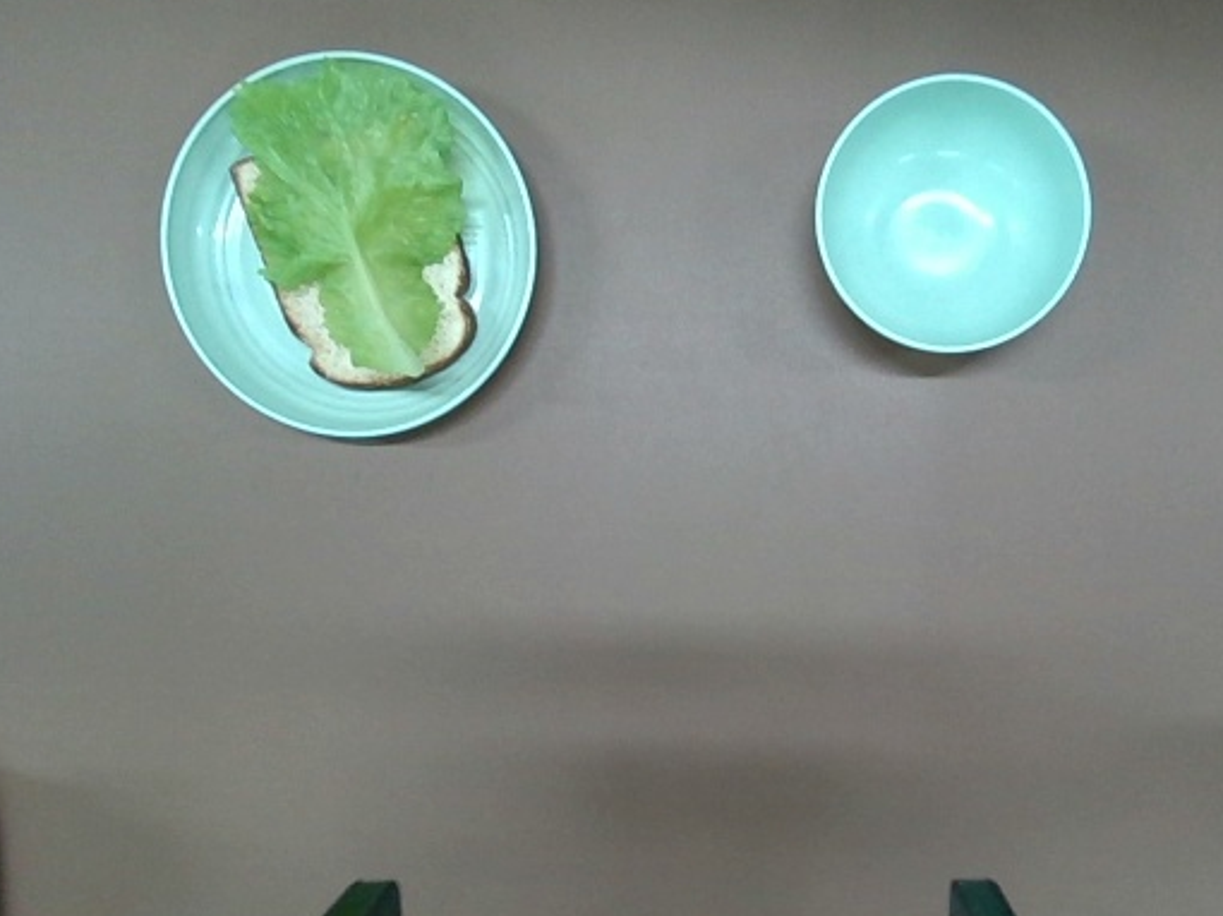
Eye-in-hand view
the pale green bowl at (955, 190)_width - 13 cm.
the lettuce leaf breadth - 11 cm.
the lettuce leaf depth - 47 cm.
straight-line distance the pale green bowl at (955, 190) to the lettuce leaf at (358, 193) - 31 cm.
